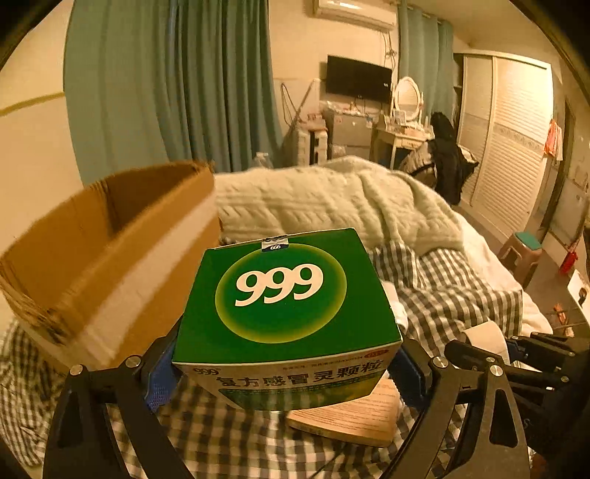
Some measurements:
**Question:** How far is the surface at x=158, y=393 from where the picture was taken? Use m. Leave out the unit.
**Answer:** 0.063

**Question:** At which pixel can you see an open cardboard box, and how far away, in m?
**Answer:** x=110, y=258, 0.105 metres

